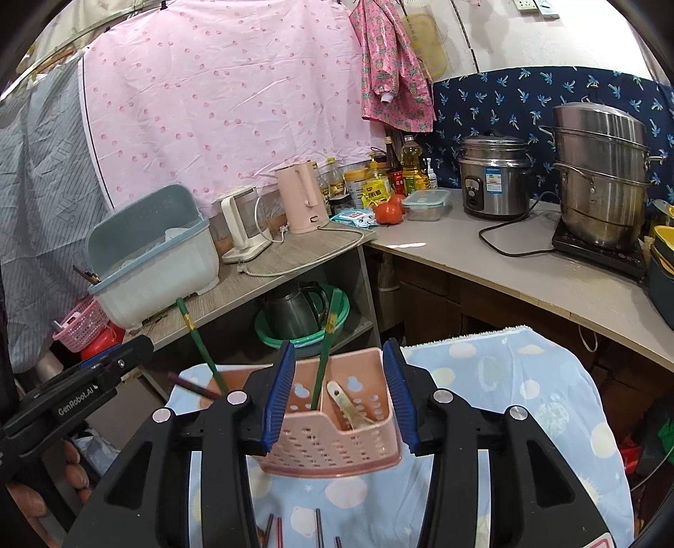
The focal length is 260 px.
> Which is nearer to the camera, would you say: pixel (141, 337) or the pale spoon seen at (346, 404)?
pixel (141, 337)
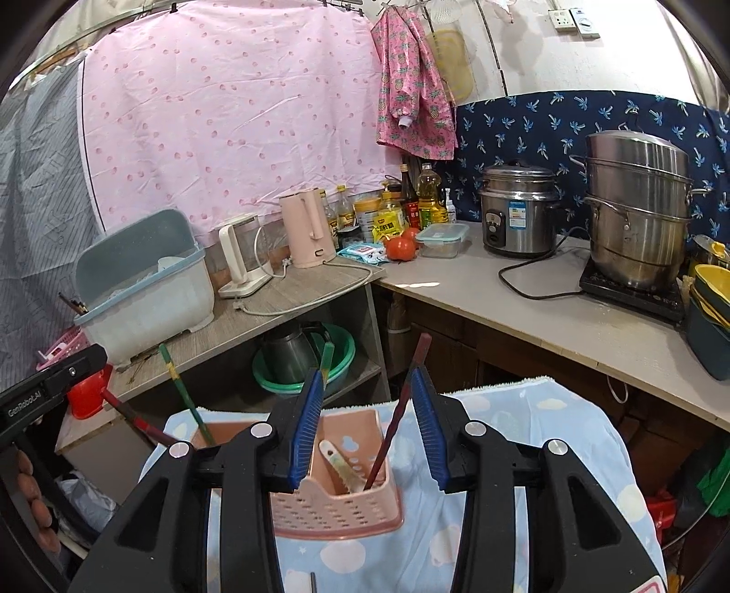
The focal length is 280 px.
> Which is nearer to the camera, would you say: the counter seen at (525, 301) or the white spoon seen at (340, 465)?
white spoon
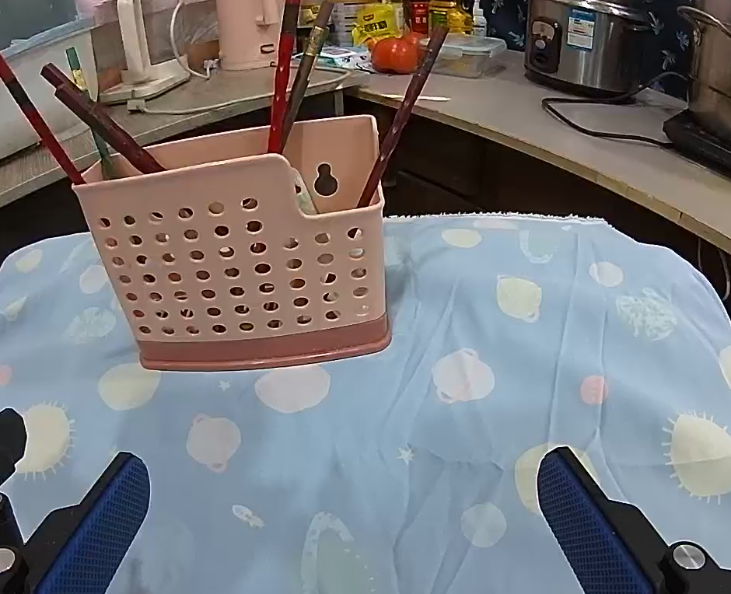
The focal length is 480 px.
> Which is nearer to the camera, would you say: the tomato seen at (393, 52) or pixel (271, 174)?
pixel (271, 174)
